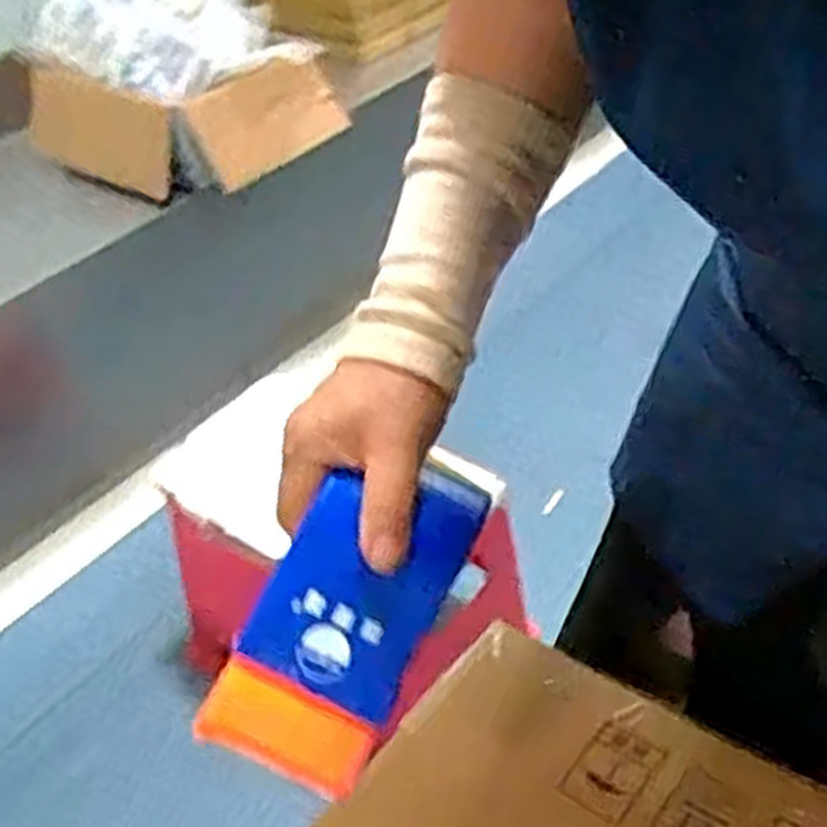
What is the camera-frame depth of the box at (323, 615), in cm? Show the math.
Edge pixels: (433, 477), (287, 779)
True size across the view ≈ 14.5 cm
Size in pixels = sqrt((433 - 287)^2 + (779 - 477)^2) = 335 px
Focal length ≈ 1020 px
Distance from the camera = focal length * true size / size in pixels = 1020 * 14.5 / 335 = 44.1 cm
